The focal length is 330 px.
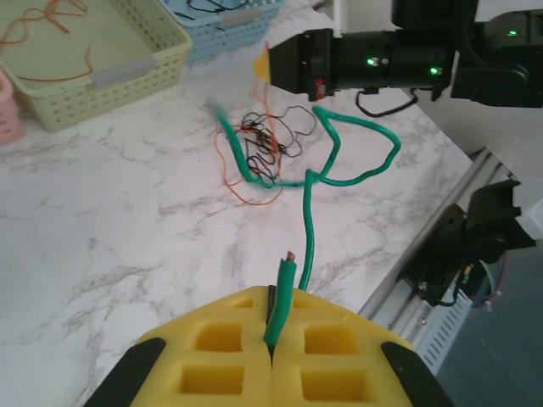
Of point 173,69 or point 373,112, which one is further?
point 373,112

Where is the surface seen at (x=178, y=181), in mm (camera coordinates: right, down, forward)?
(-119, -28, 432)

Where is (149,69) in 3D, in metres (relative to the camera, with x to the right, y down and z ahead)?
(-0.147, -0.164, 0.402)

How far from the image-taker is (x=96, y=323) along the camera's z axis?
334 millimetres

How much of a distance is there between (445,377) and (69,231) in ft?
1.663

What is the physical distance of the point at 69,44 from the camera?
0.459 metres

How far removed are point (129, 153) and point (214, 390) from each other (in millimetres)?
414

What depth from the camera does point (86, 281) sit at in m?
0.347

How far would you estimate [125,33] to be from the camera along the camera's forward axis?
1.641 ft

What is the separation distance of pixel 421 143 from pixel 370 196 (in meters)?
0.197

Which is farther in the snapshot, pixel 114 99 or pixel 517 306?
pixel 517 306

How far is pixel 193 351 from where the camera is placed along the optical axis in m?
0.062

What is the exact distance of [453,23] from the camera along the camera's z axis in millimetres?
270

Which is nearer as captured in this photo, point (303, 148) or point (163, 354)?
point (163, 354)

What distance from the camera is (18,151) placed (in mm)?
380

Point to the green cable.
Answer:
(308, 225)

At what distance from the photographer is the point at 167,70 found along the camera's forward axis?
17.66 inches

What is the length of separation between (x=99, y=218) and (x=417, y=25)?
377mm
